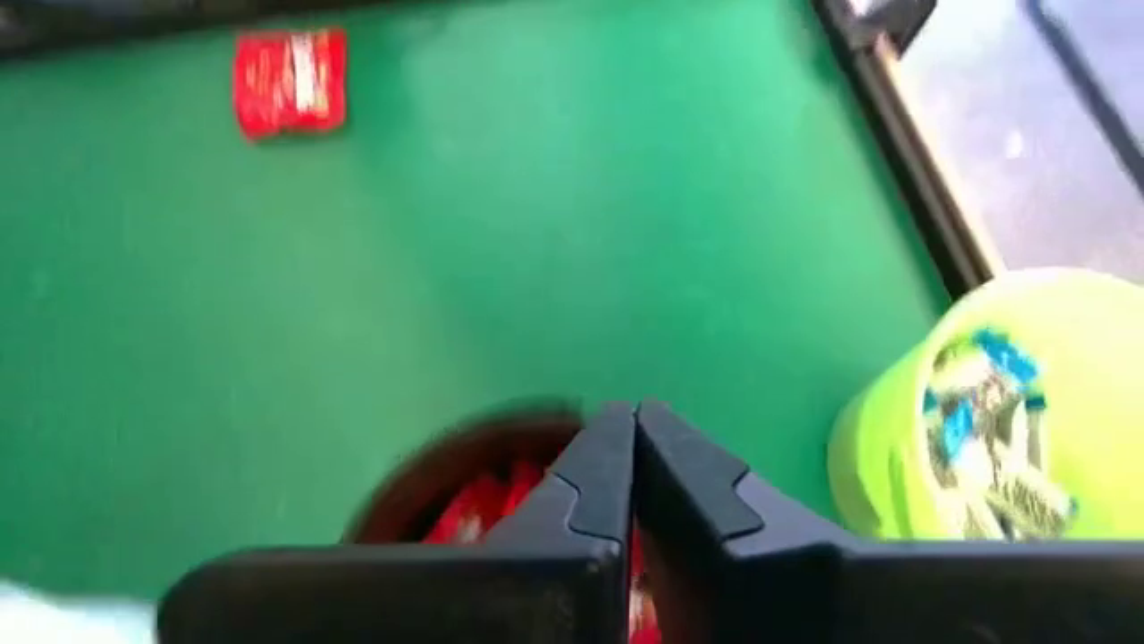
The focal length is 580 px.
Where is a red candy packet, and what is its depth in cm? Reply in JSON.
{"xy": [288, 61], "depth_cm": 38.6}
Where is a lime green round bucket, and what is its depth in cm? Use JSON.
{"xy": [1066, 312], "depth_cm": 25.4}
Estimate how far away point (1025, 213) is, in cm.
138.4
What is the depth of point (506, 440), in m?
0.225
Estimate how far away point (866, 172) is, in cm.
38.9
